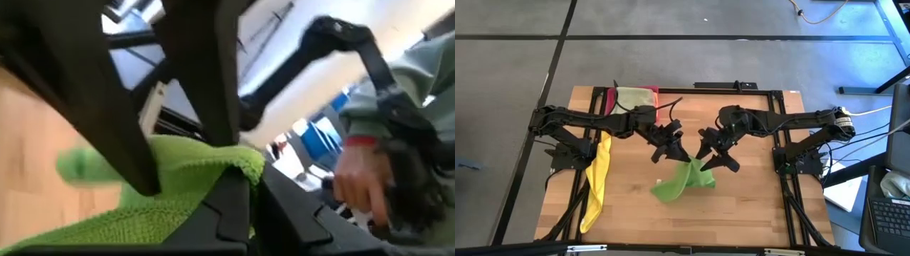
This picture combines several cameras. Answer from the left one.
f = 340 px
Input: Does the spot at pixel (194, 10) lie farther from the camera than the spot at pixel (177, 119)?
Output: no
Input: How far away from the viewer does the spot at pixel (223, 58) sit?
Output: The camera is 14.2 cm from the spot at pixel (223, 58).
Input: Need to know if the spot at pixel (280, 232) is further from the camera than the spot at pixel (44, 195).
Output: no
